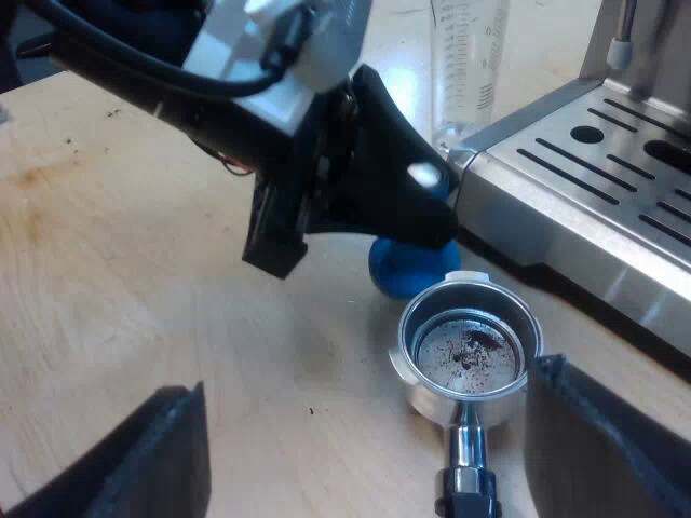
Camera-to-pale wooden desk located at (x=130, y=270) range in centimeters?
Looking through the camera, the pale wooden desk located at (x=130, y=270) is about 40.6 centimetres away.
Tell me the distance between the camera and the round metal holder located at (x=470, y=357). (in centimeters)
The estimated depth of the round metal holder located at (x=470, y=357) from the camera is 28.9 centimetres.
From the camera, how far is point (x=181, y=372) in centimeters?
The distance from the camera to point (x=181, y=372) comes out to 34.8 centimetres.
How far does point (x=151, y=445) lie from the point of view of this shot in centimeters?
In camera coordinates, point (x=151, y=445) has a depth of 8.9 centimetres.
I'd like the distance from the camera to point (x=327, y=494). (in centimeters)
Along the camera's viewing axis, point (x=327, y=494) is 29.5 centimetres out.
